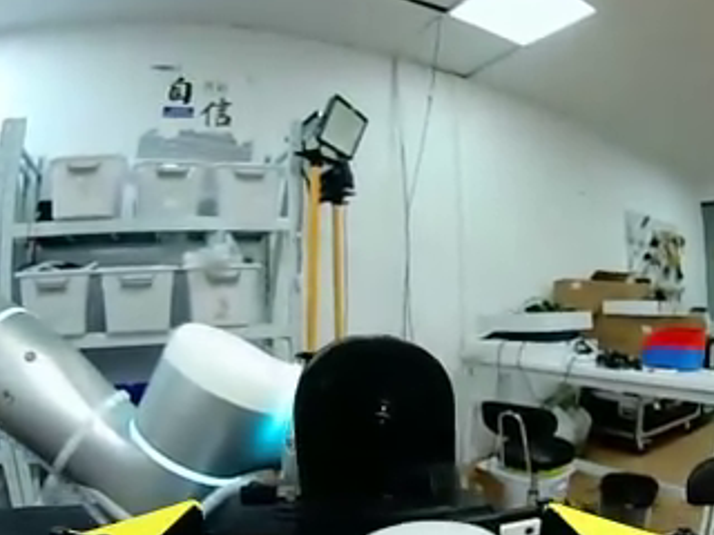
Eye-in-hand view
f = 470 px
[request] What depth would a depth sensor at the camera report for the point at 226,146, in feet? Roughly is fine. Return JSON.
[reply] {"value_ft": 7}
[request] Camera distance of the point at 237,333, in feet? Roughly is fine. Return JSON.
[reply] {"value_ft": 5}
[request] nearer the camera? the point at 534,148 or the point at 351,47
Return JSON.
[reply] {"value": "point at 351,47"}
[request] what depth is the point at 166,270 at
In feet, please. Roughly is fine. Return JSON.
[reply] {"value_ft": 5}
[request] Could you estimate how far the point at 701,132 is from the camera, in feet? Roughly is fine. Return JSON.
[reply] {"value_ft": 10}
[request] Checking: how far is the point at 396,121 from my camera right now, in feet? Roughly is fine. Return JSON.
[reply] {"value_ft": 8}
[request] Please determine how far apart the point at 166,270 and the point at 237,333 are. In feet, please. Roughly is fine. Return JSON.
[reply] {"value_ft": 1}
